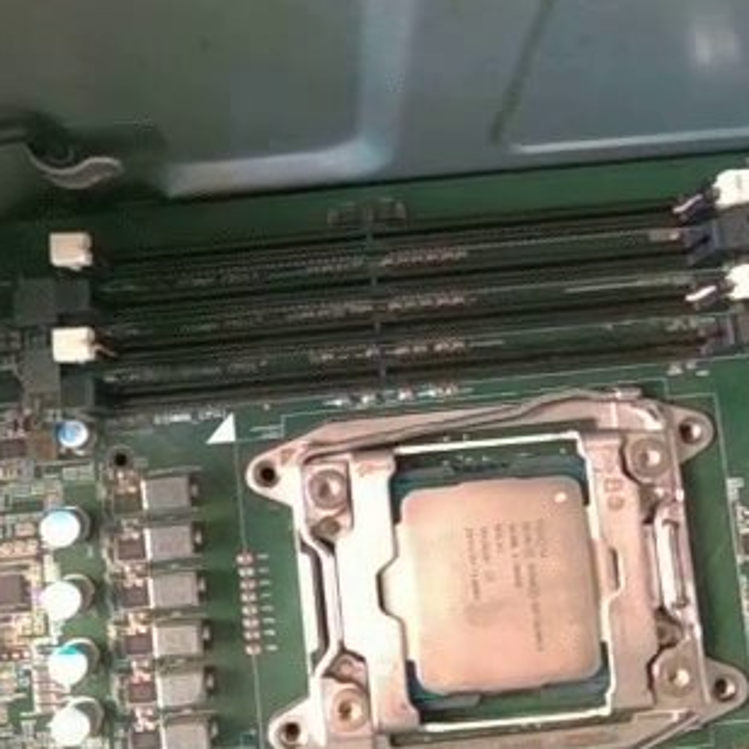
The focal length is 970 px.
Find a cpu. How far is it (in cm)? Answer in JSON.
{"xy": [493, 582], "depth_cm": 20.2}
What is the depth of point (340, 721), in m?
0.200
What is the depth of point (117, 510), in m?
0.213
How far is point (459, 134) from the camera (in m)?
0.202
